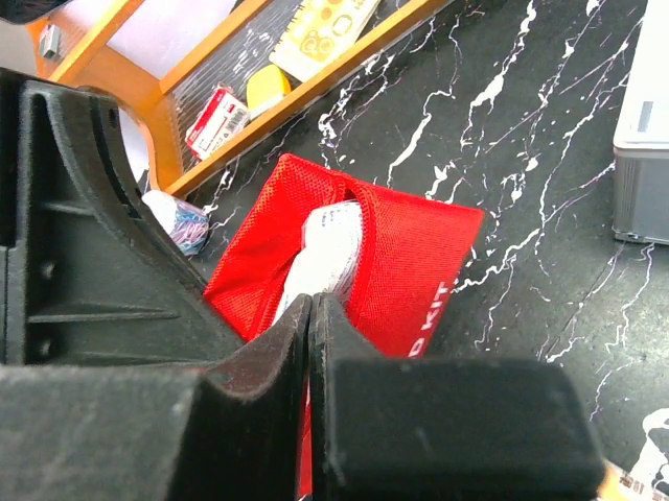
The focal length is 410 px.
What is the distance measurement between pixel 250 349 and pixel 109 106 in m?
0.122

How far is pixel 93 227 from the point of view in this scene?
5.59 inches

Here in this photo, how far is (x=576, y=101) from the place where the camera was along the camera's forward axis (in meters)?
0.263

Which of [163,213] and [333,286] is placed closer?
[333,286]

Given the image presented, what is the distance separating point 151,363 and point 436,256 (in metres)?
0.121

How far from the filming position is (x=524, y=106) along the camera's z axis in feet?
0.921

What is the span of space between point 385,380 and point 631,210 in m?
0.206

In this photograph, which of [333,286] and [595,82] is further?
[595,82]

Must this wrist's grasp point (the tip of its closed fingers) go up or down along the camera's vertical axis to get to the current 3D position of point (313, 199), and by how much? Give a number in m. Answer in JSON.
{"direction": "up", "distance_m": 0.037}

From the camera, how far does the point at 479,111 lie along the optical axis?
29.9cm

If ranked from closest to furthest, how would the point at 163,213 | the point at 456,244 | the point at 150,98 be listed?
the point at 456,244
the point at 163,213
the point at 150,98

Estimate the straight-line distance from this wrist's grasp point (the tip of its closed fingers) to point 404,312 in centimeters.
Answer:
4.0

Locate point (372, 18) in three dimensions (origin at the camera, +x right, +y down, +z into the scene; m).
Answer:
(0.034, -0.217, 0.374)

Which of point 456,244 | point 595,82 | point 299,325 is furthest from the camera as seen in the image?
point 595,82

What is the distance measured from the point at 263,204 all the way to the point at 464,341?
0.572 ft

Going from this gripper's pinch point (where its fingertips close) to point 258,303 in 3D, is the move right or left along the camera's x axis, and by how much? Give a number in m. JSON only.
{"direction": "left", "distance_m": 0.024}

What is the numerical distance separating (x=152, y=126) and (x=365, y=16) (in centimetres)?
27.1

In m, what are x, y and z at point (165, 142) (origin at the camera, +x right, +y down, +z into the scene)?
(-0.201, -0.133, 0.485)

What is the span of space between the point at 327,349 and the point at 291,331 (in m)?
0.015

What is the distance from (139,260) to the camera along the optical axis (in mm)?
149

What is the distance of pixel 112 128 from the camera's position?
0.158 meters

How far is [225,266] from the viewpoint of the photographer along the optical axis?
0.162m

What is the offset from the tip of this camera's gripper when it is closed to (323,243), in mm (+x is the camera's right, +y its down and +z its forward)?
(4, -21, 1)

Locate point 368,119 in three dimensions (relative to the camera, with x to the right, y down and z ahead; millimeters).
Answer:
(29, -116, 353)

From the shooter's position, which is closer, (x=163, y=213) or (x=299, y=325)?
(x=299, y=325)

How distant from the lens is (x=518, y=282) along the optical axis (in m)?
0.255

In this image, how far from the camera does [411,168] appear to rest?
31.8 cm
